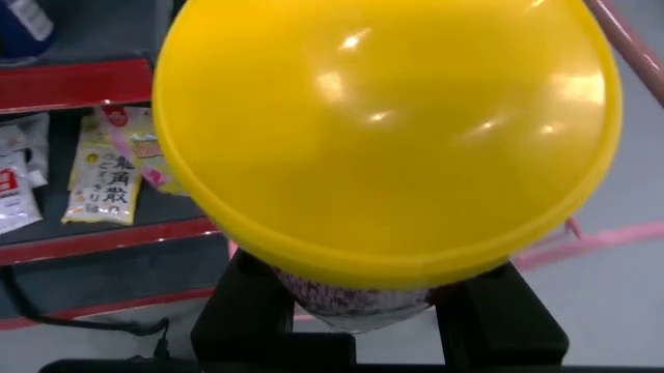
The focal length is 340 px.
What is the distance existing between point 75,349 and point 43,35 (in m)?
1.06

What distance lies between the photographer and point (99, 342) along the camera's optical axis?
102.5 centimetres

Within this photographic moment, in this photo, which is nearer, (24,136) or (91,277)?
(24,136)

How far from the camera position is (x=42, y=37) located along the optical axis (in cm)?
30.6

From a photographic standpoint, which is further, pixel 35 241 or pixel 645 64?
pixel 35 241

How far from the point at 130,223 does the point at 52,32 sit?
437 millimetres

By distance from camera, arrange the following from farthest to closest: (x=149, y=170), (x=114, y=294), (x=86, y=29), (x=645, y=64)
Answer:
1. (x=114, y=294)
2. (x=149, y=170)
3. (x=645, y=64)
4. (x=86, y=29)

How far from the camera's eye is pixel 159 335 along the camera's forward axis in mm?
1064

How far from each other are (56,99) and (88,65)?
0.165ft

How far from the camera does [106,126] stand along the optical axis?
0.58 meters

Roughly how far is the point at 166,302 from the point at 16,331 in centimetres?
44.2

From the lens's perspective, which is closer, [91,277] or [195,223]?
[195,223]

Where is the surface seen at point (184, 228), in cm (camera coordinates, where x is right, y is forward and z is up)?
(-30.2, 70.3, -8.3)

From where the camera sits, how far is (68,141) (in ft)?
2.45

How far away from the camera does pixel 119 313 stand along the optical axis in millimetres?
1070

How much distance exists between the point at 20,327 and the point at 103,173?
71.4 cm

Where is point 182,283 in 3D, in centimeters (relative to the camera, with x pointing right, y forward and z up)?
(-44.9, 102.8, -28.7)

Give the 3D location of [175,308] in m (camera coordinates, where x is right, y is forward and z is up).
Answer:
(-0.502, 1.104, -0.389)

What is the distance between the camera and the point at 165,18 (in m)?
0.36

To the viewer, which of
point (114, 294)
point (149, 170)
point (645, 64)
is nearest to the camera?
point (645, 64)

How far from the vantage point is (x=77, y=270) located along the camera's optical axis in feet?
3.34

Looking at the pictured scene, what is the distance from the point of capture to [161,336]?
1.06 metres

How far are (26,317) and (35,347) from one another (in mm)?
111
